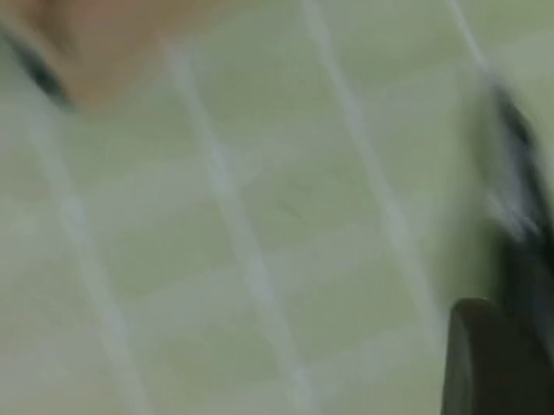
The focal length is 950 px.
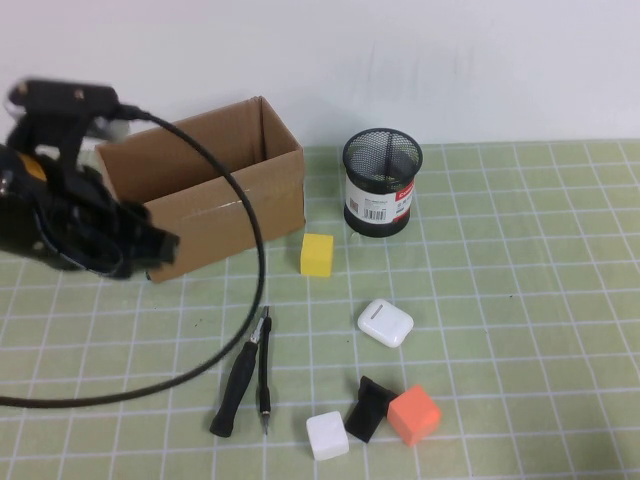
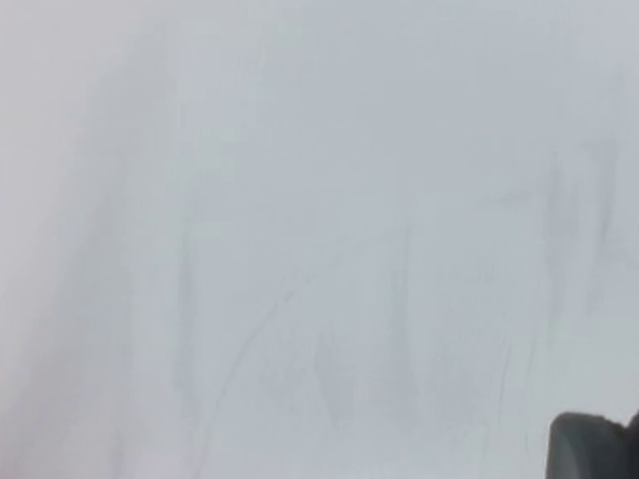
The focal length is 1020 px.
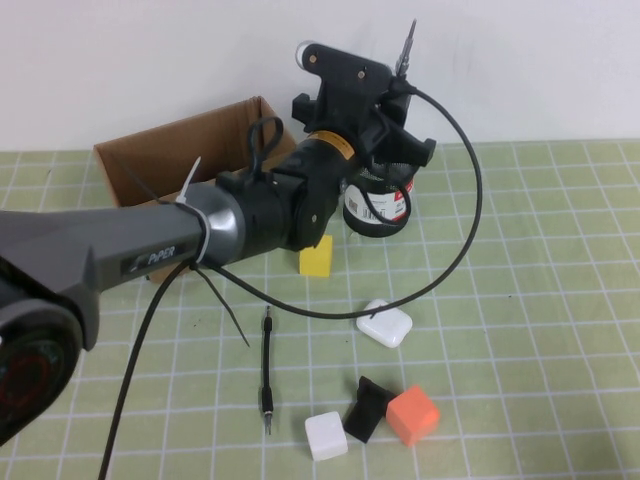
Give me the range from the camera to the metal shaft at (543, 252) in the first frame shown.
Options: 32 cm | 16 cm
32 cm
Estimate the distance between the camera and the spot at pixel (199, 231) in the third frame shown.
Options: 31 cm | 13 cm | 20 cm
20 cm
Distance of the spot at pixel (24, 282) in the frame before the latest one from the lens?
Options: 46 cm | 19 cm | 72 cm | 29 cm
19 cm
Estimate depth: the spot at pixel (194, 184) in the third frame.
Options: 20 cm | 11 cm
20 cm
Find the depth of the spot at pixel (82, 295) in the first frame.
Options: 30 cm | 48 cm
30 cm
